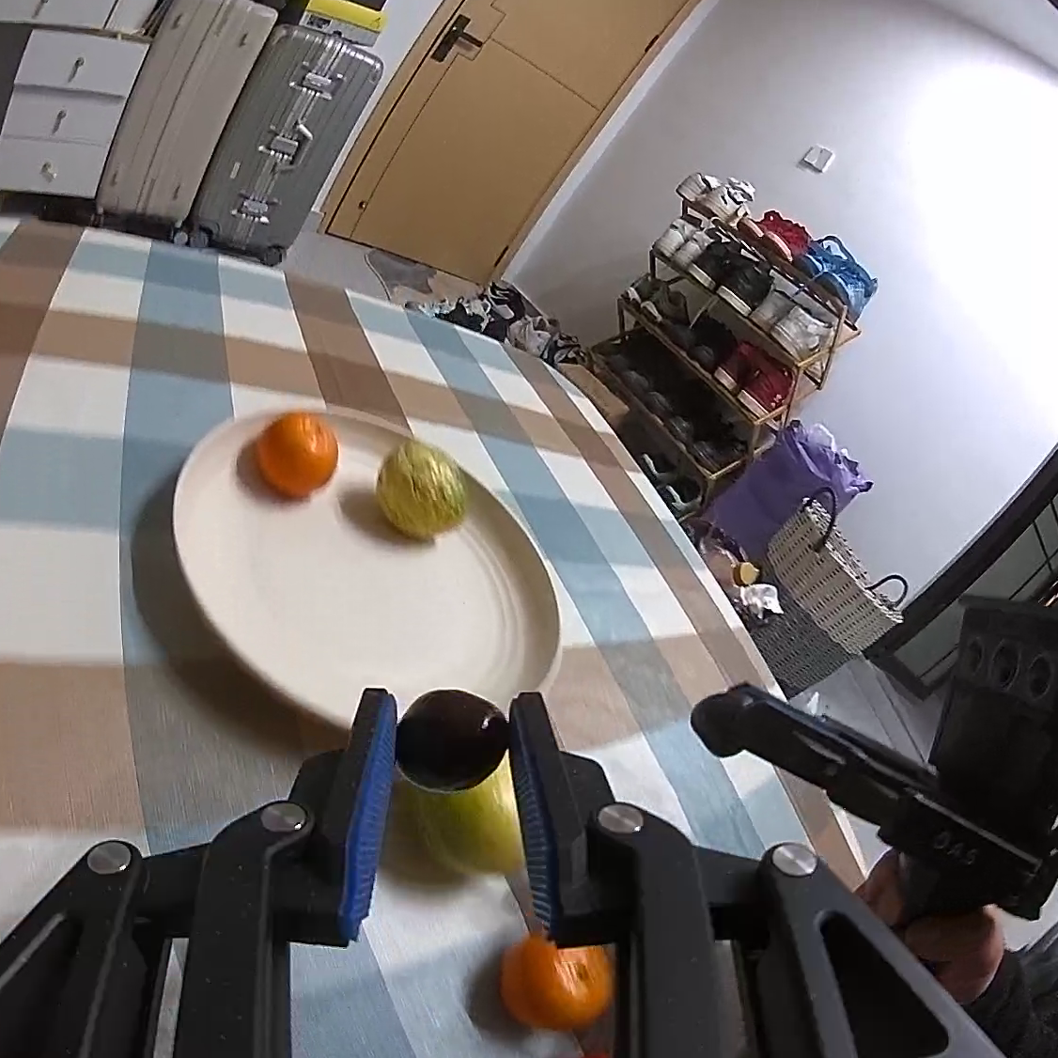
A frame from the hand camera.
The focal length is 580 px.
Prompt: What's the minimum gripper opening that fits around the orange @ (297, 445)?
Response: My estimate is 4.2 centimetres.

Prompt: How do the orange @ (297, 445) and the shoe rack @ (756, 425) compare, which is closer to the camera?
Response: I'd say the orange.

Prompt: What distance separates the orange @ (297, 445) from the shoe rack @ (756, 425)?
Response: That's roughly 159.3 centimetres.

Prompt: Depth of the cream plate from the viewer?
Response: About 26.2 centimetres.

